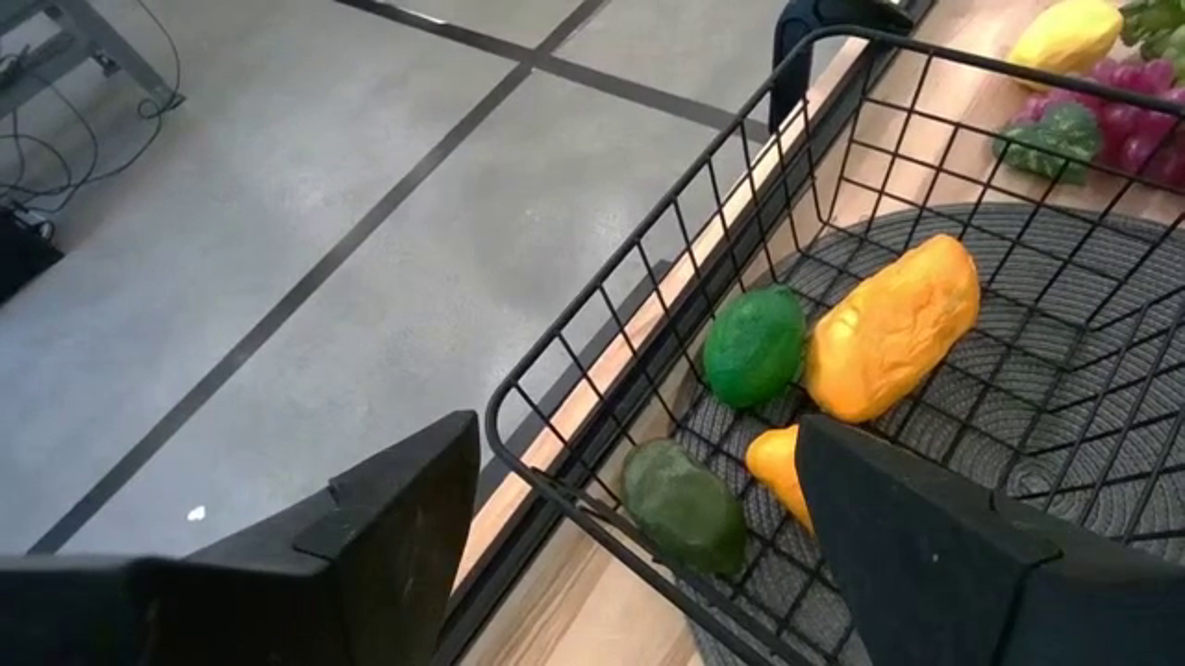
Confirm or deny: the green fruit at 760,330 is wider than 1 in. True or false?
Answer: true
Could you estimate how far the green fruit at 760,330 is from the camera? (Unit: inches) No need to be exact. Digits only.
Answer: 12
Work out how far the basket at 1043,413 is from the camera's viewpoint. (Unit: inches) No need to be exact. Digits only.
Answer: 12
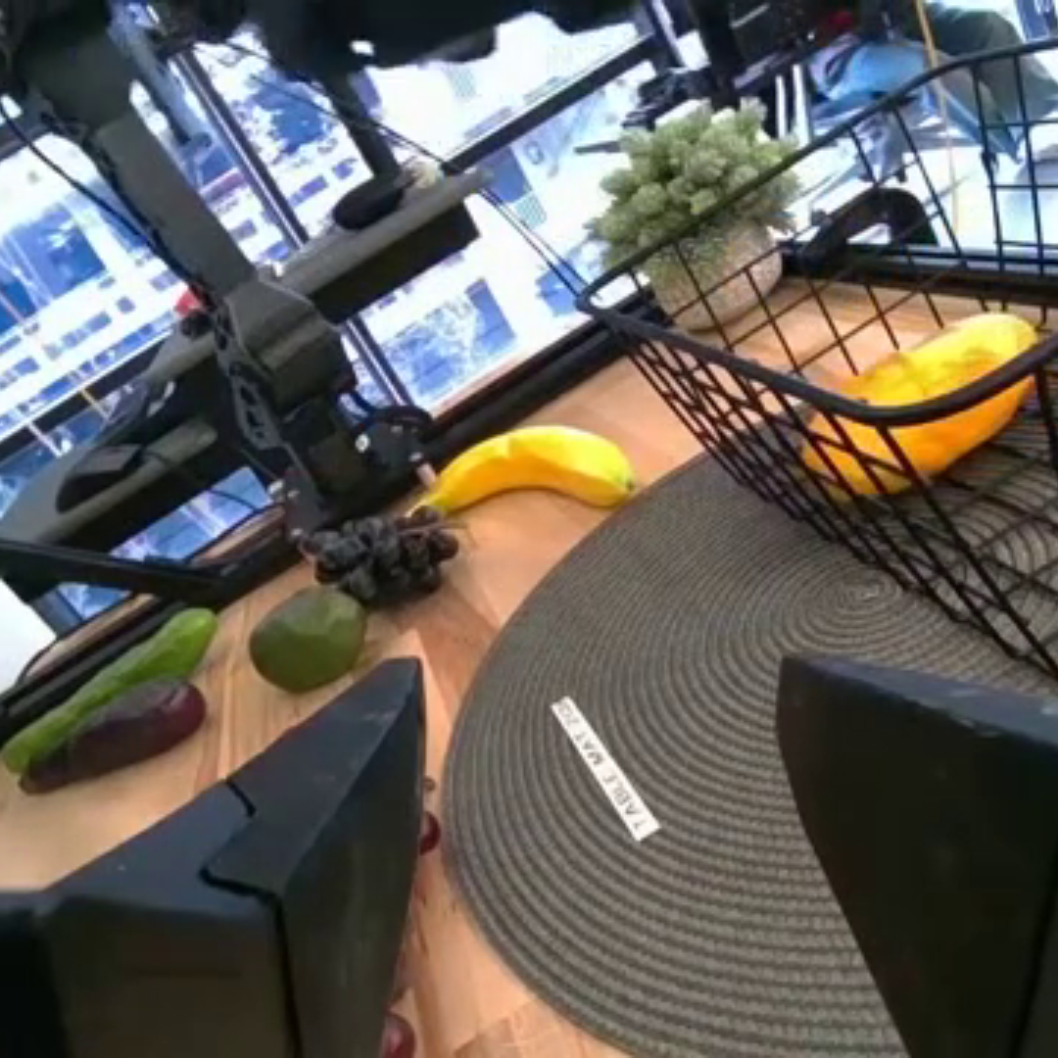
Could you estimate how far the green fruit at 307,636 is from the camera? (Unit: inches) No need to be exact. Digits only.
Answer: 21
Work out how far the banana at 542,456 is from the camera's viewpoint. (Unit: inches) No need to be exact. Digits only.
Answer: 23
